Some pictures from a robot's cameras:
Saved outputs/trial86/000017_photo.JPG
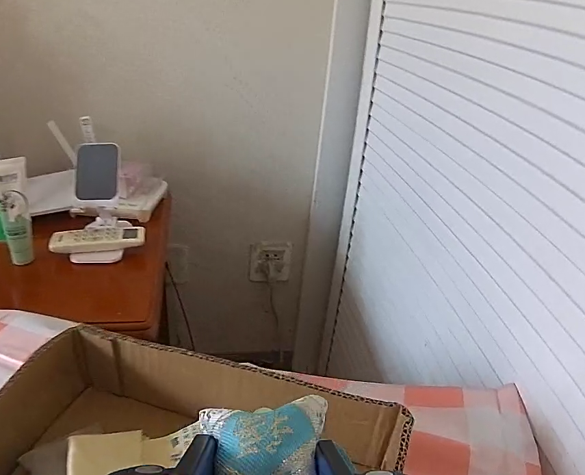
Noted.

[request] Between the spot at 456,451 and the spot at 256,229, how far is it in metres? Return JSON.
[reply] {"value_m": 0.712}
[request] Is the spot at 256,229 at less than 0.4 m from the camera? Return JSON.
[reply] {"value": false}
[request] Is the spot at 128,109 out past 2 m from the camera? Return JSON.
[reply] {"value": false}
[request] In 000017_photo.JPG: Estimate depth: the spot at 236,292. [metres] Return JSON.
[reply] {"value_m": 1.067}
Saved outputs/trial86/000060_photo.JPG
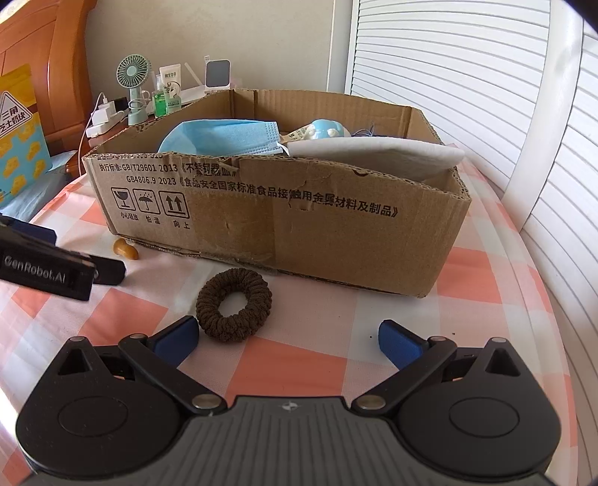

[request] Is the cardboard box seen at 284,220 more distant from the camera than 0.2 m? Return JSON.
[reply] {"value": false}
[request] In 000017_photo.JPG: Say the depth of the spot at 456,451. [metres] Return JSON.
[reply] {"value_m": 0.350}
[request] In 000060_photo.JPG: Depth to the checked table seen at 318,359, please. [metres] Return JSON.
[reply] {"value_m": 0.141}
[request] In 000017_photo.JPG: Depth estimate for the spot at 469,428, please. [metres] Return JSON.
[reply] {"value_m": 0.378}
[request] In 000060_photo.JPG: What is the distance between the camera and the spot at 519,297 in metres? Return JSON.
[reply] {"value_m": 0.161}
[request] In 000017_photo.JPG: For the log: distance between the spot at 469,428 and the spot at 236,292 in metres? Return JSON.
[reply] {"value_m": 0.740}
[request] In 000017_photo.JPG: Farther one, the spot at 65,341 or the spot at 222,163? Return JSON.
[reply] {"value": "spot at 222,163"}
